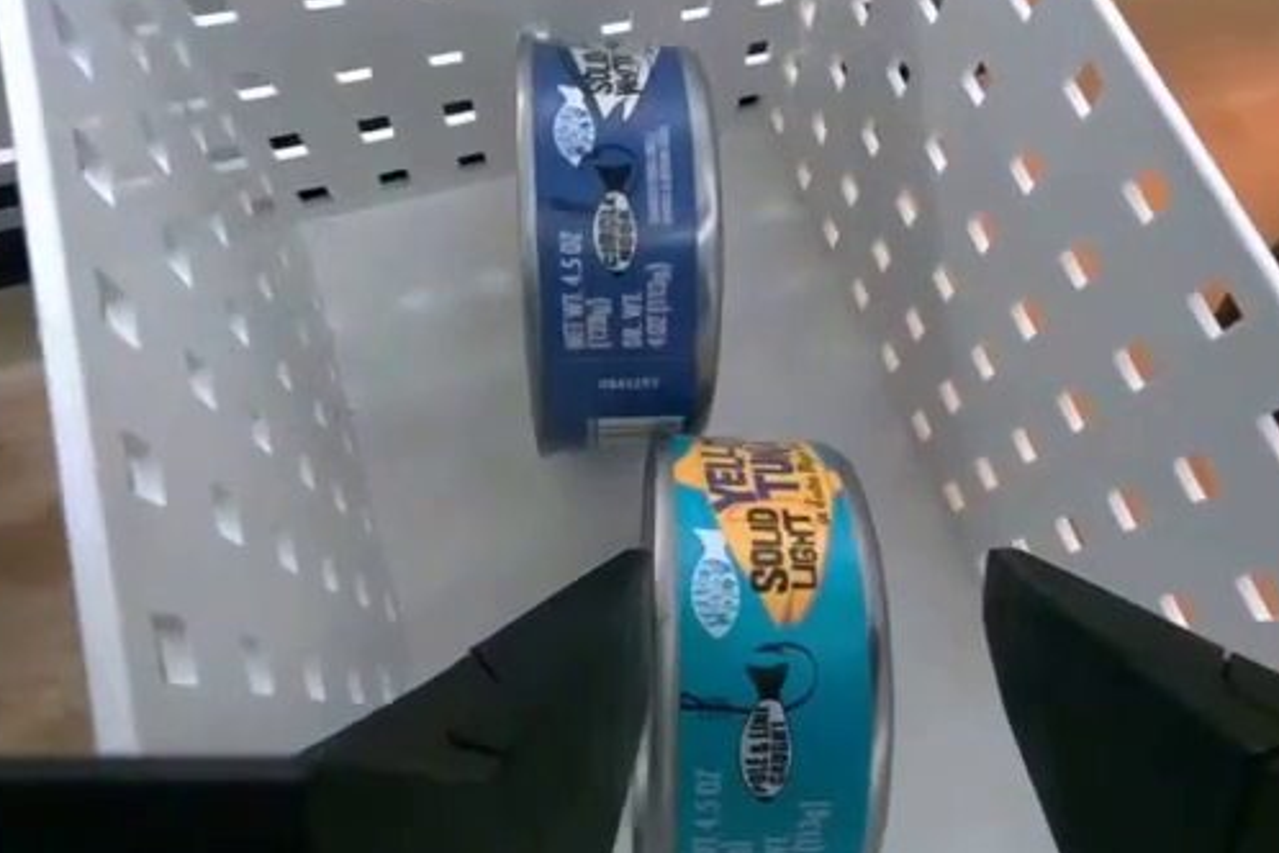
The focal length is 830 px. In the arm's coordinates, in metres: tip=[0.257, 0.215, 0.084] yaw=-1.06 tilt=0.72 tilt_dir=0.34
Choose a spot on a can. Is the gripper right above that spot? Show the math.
Can: pixel (615, 116)
Spot straight below the gripper: (826, 579)
Offset right in the image: about -0.032 m
Offset up in the image: about 0.081 m
Image right, in the arm's axes = (cos(yaw), sin(yaw)) = (cos(-1.06), sin(-1.06)) = (0.489, -0.872)
Image up, in the arm's axes = (-sin(yaw), cos(yaw)) = (0.872, 0.489)
Move = offset right * image right + offset up * image up = -0.032 * (0.489, -0.872) + 0.081 * (0.872, 0.489) = (0.055, 0.068) m
Goal = tip + move = (0.257, 0.215) + (0.055, 0.068) = (0.312, 0.283) m
Distance to move = sqrt(0.055^2 + 0.068^2) = 0.087 m
Lined up (within 0.02 m)? 0.087 >= 0.02, so no
